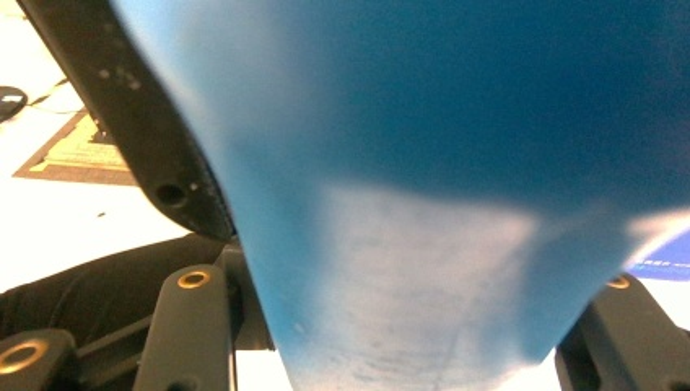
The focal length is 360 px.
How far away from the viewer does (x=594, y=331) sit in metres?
0.063

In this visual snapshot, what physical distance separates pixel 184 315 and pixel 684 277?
15.50 inches

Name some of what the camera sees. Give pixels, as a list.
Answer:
- blue bottle (456, 163)

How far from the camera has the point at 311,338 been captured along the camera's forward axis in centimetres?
7.1

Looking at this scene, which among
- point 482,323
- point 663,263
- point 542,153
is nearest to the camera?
point 542,153

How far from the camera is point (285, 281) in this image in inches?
2.50

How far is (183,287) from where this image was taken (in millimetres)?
71

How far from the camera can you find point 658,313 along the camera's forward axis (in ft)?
0.205

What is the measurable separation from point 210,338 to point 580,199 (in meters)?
0.060

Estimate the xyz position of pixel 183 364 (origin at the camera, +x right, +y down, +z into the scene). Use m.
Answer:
(-0.026, 0.027, 0.056)

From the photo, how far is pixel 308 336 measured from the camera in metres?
0.072

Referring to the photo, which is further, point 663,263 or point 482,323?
point 663,263

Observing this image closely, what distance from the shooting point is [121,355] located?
0.219 feet

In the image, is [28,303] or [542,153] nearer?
[542,153]

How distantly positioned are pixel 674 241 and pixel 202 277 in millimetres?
337

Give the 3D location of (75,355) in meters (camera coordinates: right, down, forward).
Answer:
(-0.047, 0.028, 0.061)

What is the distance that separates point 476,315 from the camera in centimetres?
6.1
